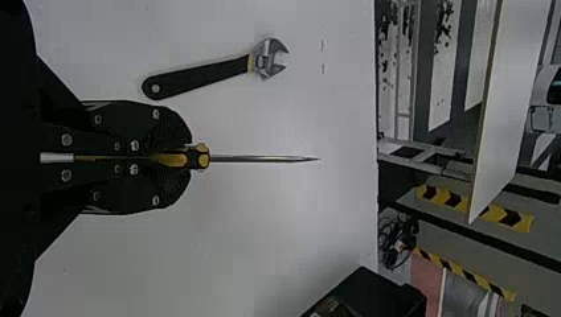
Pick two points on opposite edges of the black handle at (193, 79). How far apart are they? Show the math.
True span ≈ 12.5 cm
Endpoints: (143, 90), (247, 68)
Span in pixels = √((247 - 143)² + (90 - 68)²) = 106 px
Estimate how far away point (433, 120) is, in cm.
239.7
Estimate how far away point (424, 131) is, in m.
2.33
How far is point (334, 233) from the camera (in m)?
0.57
